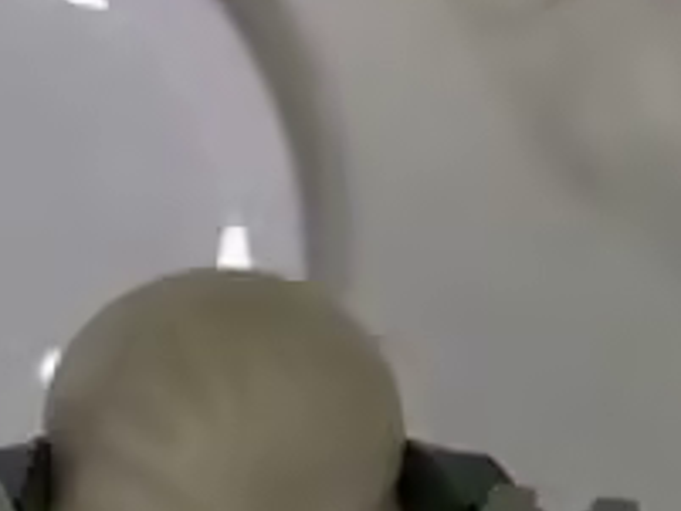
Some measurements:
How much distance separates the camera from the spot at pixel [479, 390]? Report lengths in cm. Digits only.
50.2
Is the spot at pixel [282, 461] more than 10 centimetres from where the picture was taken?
yes
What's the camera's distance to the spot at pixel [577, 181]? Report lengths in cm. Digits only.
48.9
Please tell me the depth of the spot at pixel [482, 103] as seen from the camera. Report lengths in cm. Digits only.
47.3
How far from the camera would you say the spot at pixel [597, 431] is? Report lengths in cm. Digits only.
51.7
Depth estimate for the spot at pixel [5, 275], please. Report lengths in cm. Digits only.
44.0
